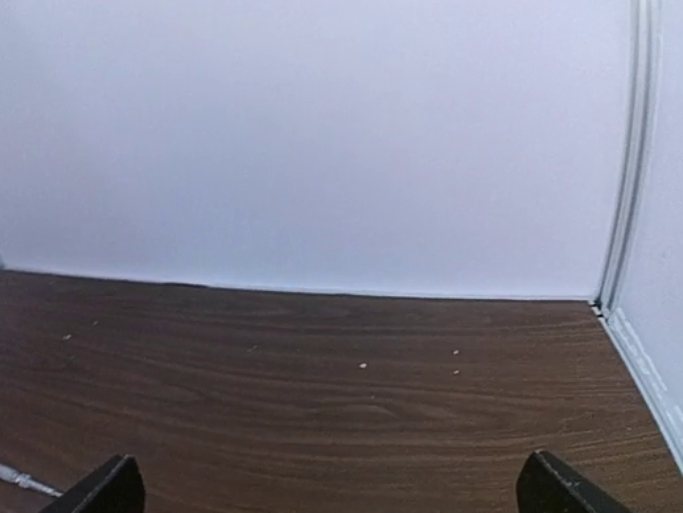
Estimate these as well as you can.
**Question:** Give me the depth of the spot at (149, 216).
**Answer:** 68 centimetres, roughly.

**Question:** I want to know how far the spot at (378, 245) is from the camera.
**Answer:** Roughly 64 centimetres.

**Question:** What's the camera's distance to the spot at (525, 496)?
**Answer:** Its depth is about 9 centimetres.

**Question:** Could you estimate how far the spot at (148, 509) is from the camera?
**Answer:** The spot at (148, 509) sits about 32 centimetres away.

**Question:** Find the distance between the spot at (284, 368) and the camera.
**Answer:** Close to 50 centimetres.

**Question:** how far is it the spot at (461, 344) to the spot at (378, 245)
**Answer:** That's roughly 19 centimetres.

